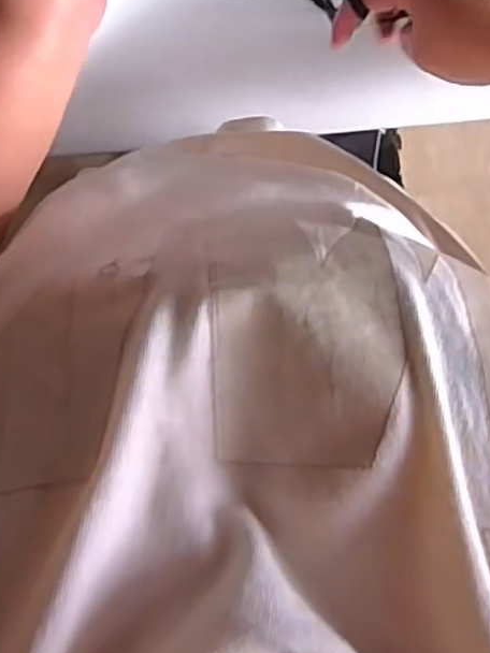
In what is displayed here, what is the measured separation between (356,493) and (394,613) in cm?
2.9

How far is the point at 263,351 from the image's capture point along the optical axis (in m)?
0.232

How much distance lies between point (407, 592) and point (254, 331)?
8.0cm

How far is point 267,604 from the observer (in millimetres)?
192

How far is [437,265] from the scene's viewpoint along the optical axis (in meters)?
0.266

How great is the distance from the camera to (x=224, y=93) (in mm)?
623

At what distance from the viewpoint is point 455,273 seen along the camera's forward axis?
26.5cm

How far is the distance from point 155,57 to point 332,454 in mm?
483

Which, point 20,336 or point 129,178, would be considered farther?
point 129,178

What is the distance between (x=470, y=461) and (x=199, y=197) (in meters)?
0.201

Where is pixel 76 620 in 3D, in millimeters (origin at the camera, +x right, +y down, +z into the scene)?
(-39, 65, 193)

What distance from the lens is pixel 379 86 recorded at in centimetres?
59.4

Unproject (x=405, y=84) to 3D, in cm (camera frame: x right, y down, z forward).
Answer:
(13.2, -19.9, 58.5)

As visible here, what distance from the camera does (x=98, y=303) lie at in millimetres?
250

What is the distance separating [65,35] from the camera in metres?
0.330

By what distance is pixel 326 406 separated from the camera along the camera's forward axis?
22.2 cm

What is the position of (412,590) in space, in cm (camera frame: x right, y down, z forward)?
(4.2, 6.3, 20.5)

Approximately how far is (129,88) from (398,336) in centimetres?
45.9

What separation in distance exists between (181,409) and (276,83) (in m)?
0.458
